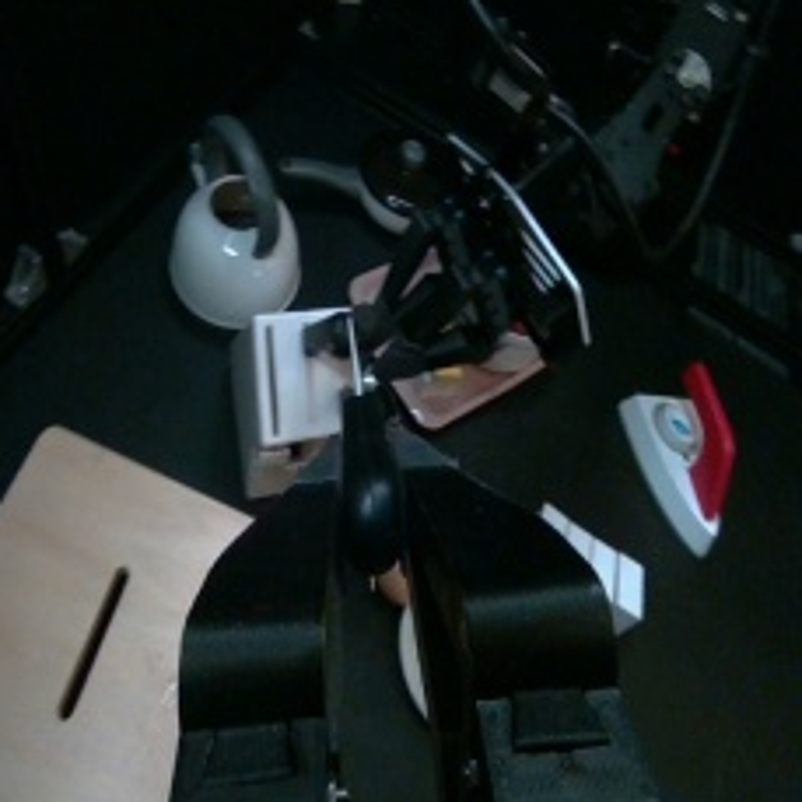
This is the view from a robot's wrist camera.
(1) I'd like to know the width of the white kettle @ x=232, y=253. No need to be exact.
Solution: 10 centimetres.
(2) How far back from the lens is the white kettle @ x=232, y=253? No need to be exact.
Solution: 48 centimetres.
